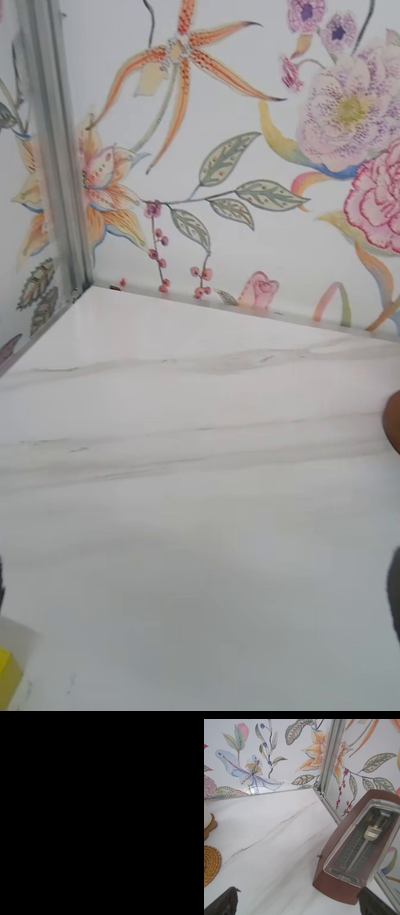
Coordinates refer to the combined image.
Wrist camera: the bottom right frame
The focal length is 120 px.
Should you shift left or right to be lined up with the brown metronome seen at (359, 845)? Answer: right
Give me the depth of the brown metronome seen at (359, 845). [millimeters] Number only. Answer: 177
